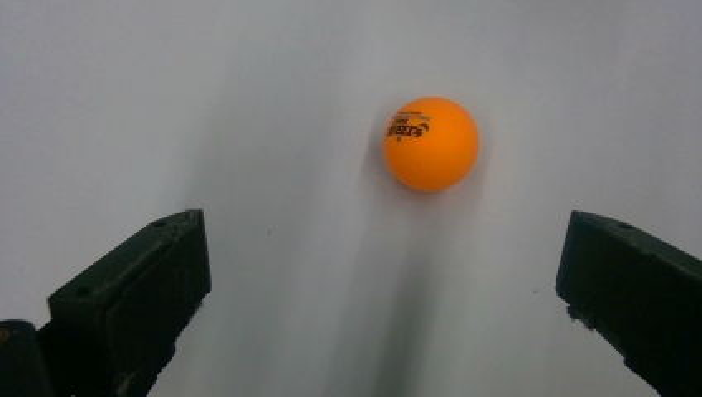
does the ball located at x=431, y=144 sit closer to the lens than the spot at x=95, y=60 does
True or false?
True
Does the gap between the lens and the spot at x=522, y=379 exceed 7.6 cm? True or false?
True
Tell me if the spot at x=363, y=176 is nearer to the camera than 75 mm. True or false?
False
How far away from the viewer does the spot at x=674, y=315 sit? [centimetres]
5.9
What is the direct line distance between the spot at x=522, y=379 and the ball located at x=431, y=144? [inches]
4.3
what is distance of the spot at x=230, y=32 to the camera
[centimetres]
20.6
